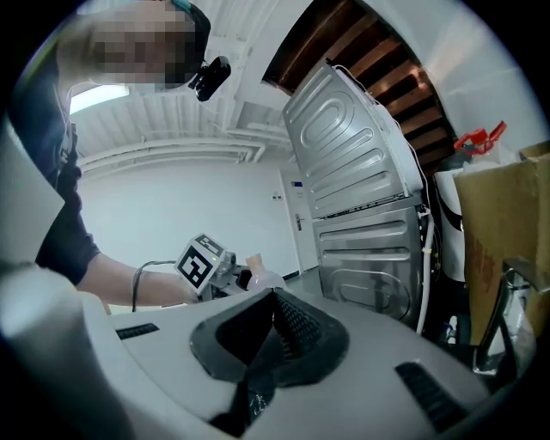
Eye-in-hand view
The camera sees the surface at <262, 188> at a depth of 2.2m.
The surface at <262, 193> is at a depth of 2.2m.
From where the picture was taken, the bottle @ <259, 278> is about 0.2m away.
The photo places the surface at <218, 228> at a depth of 1.8m.
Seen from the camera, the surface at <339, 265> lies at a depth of 0.6m.
